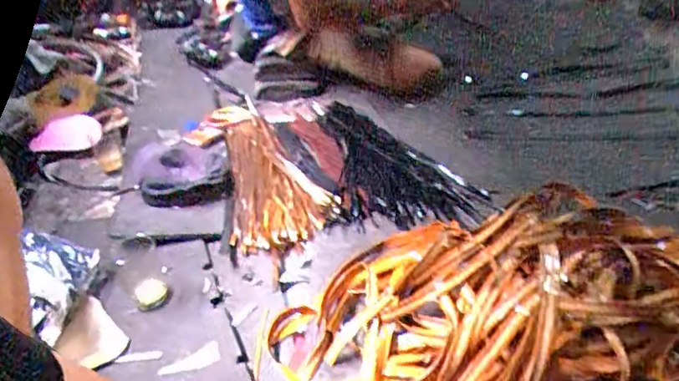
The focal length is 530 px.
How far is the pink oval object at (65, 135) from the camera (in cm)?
129.1
